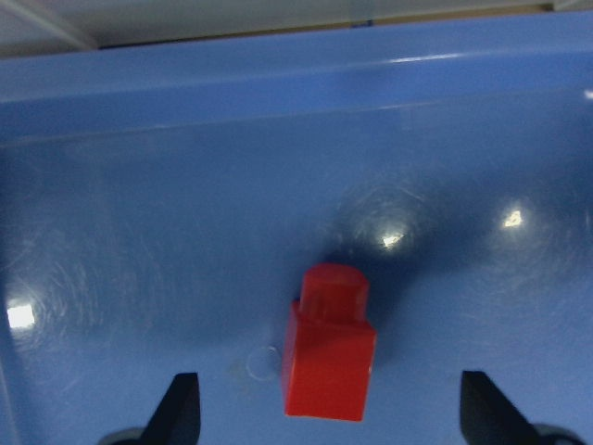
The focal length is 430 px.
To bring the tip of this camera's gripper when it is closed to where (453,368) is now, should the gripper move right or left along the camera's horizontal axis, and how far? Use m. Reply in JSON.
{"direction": "right", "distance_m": 0.055}

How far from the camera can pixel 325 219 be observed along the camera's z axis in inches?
6.84

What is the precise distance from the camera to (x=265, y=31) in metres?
0.167

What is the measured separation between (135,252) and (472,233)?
5.41 inches

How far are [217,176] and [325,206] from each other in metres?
0.045

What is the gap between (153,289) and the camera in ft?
0.564

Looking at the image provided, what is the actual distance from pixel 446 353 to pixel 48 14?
19.9 cm

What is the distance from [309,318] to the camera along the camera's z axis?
157 millimetres

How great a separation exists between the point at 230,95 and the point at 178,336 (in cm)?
9.8

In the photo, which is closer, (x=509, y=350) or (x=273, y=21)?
(x=273, y=21)

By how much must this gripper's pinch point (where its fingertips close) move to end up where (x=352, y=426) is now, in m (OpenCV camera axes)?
(0.011, 0.031, 0.027)

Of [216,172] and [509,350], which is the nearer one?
[216,172]

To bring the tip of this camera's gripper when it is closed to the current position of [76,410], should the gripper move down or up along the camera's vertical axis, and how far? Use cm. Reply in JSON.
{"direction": "down", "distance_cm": 1.9}

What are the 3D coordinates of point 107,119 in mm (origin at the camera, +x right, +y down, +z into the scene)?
(-68, -36, 151)

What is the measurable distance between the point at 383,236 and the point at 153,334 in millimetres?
102

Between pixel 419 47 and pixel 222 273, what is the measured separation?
109mm

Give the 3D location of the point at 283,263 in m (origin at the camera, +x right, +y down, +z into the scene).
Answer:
(-0.007, 0.017, 0.175)

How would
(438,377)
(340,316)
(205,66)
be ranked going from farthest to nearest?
1. (438,377)
2. (340,316)
3. (205,66)

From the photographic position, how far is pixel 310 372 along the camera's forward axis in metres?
0.152

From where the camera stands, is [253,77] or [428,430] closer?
[253,77]

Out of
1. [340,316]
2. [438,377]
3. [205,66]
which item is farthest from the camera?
[438,377]

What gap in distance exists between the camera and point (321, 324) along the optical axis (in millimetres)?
152

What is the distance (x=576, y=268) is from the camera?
18.5 centimetres

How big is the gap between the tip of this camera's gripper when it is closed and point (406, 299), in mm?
46

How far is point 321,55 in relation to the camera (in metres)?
0.134

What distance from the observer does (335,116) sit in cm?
16.8

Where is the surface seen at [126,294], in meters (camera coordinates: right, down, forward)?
(-0.069, 0.029, 0.171)
